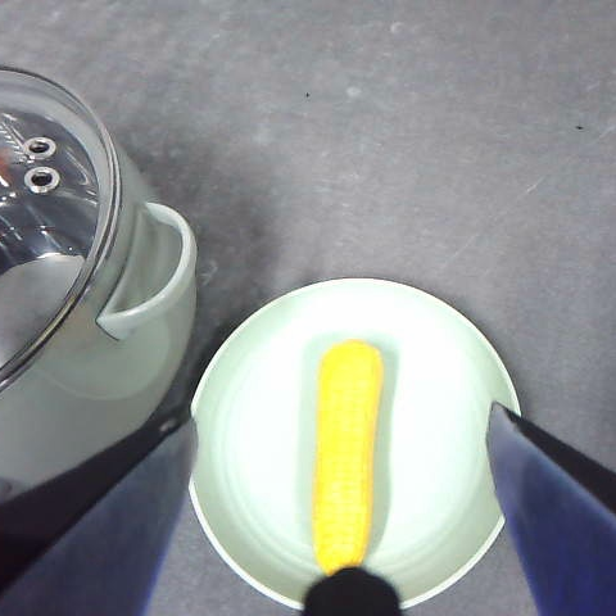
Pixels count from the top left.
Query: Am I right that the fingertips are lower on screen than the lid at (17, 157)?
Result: Yes
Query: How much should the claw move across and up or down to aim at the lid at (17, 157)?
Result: 0.21 m left / 0.03 m up
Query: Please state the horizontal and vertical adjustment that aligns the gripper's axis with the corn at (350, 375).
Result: 0.01 m right / 0.09 m down
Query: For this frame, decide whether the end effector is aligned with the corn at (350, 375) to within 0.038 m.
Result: No
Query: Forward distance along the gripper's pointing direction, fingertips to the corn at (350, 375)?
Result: 0.19 m
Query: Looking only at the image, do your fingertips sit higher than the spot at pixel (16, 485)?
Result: Yes
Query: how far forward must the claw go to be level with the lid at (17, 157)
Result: 0.28 m
